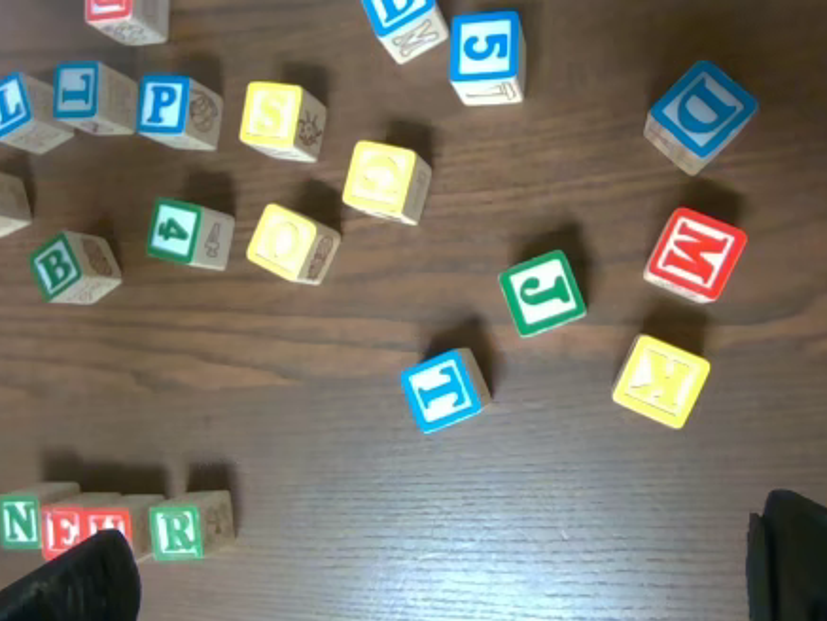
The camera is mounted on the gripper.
Is it untrue that the green-framed cube near 190,228 is not right of the yellow-faced block near 665,372?
A) no
B) yes
A)
From the camera's view, the green-framed cube near 190,228 is on which side of the yellow-faced block near 665,372: right or left?
A) right
B) left
B)
